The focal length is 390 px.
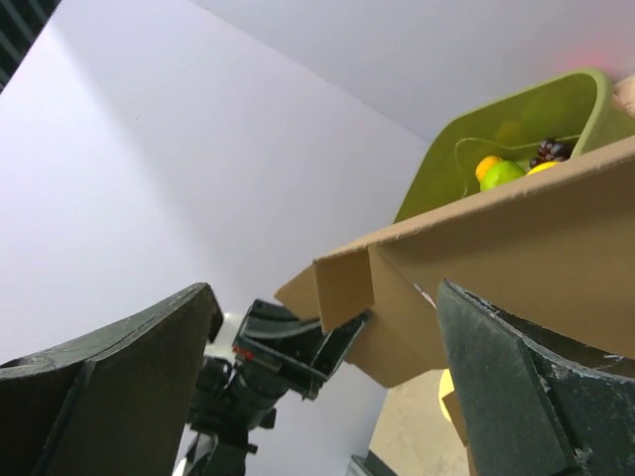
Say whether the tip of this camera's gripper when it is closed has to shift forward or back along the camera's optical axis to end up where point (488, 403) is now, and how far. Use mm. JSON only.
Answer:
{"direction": "back", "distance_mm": 47}

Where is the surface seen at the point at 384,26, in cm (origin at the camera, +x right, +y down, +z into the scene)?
(10.5, -38.6, 68.6)

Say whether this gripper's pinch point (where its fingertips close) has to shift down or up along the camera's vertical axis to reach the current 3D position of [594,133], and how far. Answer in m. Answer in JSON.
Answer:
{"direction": "up", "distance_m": 0.127}

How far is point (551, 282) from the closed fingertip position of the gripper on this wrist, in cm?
16.6

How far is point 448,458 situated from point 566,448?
608mm

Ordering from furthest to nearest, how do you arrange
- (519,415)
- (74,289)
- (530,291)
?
(74,289), (530,291), (519,415)

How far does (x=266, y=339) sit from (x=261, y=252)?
0.458 m

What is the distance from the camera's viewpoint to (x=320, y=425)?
80.9cm

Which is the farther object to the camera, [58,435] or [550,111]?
[550,111]

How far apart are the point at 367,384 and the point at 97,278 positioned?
58.1 centimetres

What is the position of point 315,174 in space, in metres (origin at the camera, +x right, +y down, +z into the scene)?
(-0.023, -0.156, 0.870)

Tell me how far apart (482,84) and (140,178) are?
2.223 ft

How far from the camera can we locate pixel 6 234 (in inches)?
26.74

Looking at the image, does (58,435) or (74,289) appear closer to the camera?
(58,435)

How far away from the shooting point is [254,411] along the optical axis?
413mm

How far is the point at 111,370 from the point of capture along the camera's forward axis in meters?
0.081

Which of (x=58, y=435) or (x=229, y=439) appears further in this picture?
(x=229, y=439)

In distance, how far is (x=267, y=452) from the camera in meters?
0.773

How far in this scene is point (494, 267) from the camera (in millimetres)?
255

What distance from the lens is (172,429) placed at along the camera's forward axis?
11.2 cm

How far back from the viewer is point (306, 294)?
350mm

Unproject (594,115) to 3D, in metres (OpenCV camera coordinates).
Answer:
(0.265, -0.127, 0.379)

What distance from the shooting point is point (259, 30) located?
0.820 metres

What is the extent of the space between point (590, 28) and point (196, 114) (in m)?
0.691

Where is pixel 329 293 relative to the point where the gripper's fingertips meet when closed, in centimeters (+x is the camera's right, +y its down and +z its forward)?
(0.5, 1.7, 13.2)

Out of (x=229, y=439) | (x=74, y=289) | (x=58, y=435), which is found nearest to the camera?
(x=58, y=435)

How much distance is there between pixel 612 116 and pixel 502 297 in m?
0.261
